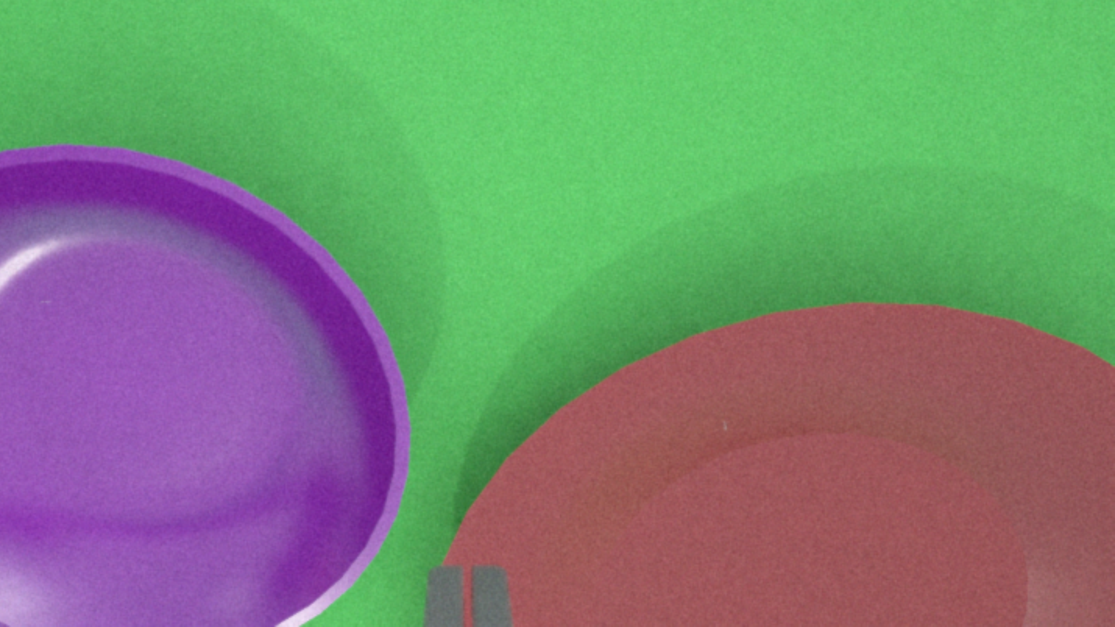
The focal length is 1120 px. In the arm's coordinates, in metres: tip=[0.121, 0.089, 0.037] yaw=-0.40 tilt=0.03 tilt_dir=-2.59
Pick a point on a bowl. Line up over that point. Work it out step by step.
Bowl: at (108, 396)
Going straight down, the gripper lands at: (472, 235)
Error right in the picture ≈ -0.082 m
Error up in the picture ≈ -0.038 m
Picture right, in the arm's axes = (cos(yaw), sin(yaw)) = (cos(-0.40), sin(-0.40)) = (0.921, -0.389)
Picture up, in the arm's axes = (-sin(yaw), cos(yaw)) = (0.389, 0.921)
Move = error right × picture right + error up × picture up = -0.082 × (0.921, -0.389) + (-0.038) × (0.389, 0.921) = (-0.090, -0.003) m
Target = tip + move = (0.121, 0.089) + (-0.090, -0.003) = (0.031, 0.086) m
Distance to move = √((-0.090)² + (-0.003)²) = 0.090 m
Lined up before moving (within 0.02 m)? 0.090 ≥ 0.02, so no
